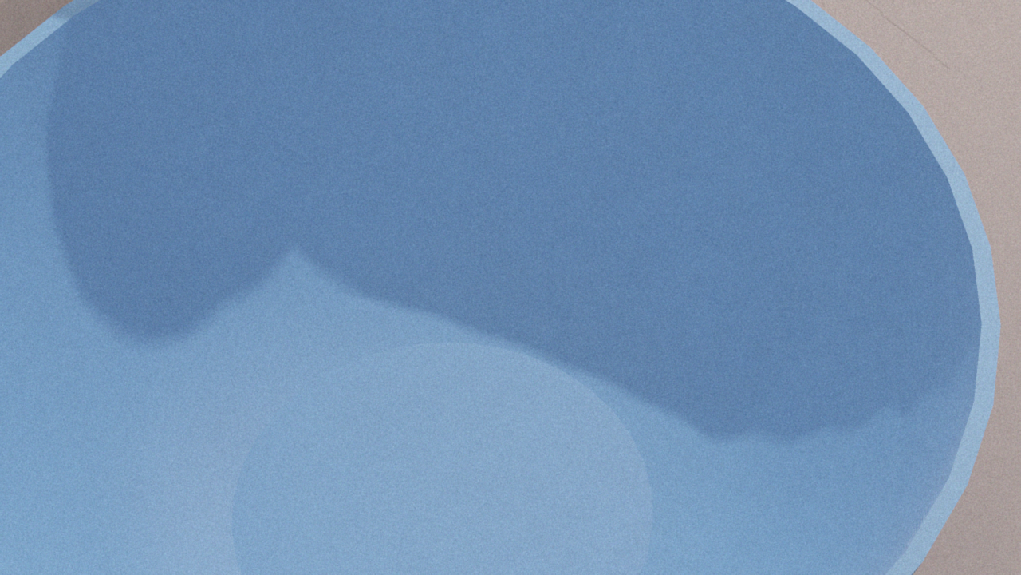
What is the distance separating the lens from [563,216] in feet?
1.834

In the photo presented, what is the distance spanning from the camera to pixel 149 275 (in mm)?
545

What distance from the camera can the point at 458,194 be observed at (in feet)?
1.843

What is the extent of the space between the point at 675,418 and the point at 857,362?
40mm

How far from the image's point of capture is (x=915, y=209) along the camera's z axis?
50.9 cm

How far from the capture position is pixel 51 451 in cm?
52.0

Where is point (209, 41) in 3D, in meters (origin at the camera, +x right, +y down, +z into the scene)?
(-0.054, -0.044, 0.544)

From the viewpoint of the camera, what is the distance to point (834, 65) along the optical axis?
1.708 ft

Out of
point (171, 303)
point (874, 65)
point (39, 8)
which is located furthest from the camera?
point (39, 8)

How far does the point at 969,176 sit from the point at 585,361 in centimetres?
8.9

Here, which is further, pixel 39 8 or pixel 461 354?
pixel 39 8

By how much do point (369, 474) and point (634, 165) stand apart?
0.246 ft

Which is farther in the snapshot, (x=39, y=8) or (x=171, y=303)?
(x=39, y=8)

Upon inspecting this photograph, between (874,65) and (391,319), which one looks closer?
(874,65)

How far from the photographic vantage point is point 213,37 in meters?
0.544

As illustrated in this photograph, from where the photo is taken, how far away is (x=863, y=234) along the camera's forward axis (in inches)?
20.55

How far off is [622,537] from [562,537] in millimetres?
10

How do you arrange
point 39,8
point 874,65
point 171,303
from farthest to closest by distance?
point 39,8 → point 171,303 → point 874,65

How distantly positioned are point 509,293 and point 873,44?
0.100 meters

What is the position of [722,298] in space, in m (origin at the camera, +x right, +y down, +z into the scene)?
(0.038, 0.002, 0.545)

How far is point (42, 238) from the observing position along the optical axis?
0.530 meters

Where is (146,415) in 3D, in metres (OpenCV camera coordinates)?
(-0.065, 0.023, 0.538)
